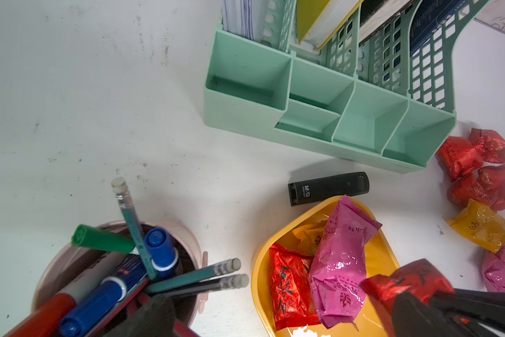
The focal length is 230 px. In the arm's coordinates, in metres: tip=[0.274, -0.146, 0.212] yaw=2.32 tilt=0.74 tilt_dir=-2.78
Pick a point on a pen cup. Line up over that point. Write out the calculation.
Pen cup: at (72, 261)
Spot straight below the gripper: (229, 251)
Offset right in the image ≈ -0.119 m
Offset up in the image ≈ 0.007 m, after correcting for the viewing angle (in raw pixels, the point is below the landing spot)
Image right, in the arm's axes = (cos(yaw), sin(yaw)) = (cos(2.32), sin(2.32)) = (-0.681, 0.732)
Image up, in the arm's axes = (-sin(yaw), cos(yaw)) = (-0.732, -0.681)
Move = offset right × image right + offset up × image up = -0.119 × (-0.681, 0.732) + 0.007 × (-0.732, -0.681) = (0.076, -0.092) m
Target = tip + move = (0.274, -0.146) + (0.076, -0.092) = (0.350, -0.238) m
Length of the move = √(0.076² + (-0.092)²) = 0.119 m
Already lined up (within 0.02 m)? 0.119 ≥ 0.02, so no
